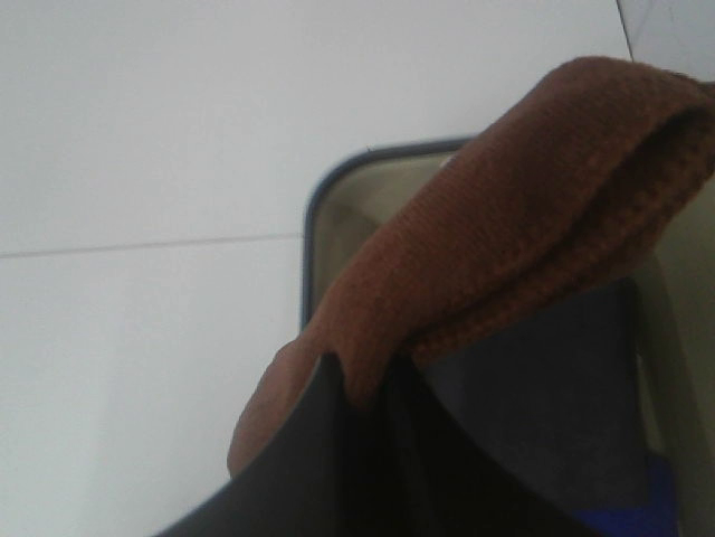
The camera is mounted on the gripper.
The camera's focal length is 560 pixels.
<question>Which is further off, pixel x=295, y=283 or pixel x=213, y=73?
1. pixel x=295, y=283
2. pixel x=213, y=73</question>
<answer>2</answer>
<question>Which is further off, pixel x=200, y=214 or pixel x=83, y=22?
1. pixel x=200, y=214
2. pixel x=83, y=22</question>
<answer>2</answer>
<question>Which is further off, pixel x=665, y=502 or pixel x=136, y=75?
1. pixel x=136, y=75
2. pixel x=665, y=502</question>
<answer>1</answer>
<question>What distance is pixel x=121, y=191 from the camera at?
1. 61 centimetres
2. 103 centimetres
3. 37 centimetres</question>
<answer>1</answer>
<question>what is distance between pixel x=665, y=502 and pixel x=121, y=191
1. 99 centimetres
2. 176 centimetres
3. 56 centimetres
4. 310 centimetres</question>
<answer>3</answer>
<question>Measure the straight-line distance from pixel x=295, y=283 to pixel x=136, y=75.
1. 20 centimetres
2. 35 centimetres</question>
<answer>2</answer>
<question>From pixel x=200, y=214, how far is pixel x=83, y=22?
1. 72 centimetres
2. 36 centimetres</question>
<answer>2</answer>
